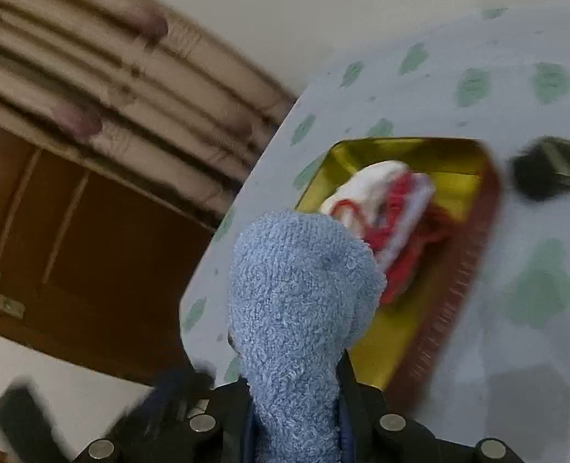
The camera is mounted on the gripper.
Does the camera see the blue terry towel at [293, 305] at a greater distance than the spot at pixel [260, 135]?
No
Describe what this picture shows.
A gripper holds a bunched light blue cloth in front of a box with a yellow inside that contains white and red cloth-like items, on a pale surface with a green leaf pattern.
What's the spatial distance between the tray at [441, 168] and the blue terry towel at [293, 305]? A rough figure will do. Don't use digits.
Twenty-three centimetres
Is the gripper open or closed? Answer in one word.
Closed
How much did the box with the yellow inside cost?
Can't tell from the photo.
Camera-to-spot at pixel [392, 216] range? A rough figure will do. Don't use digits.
Twenty-four centimetres
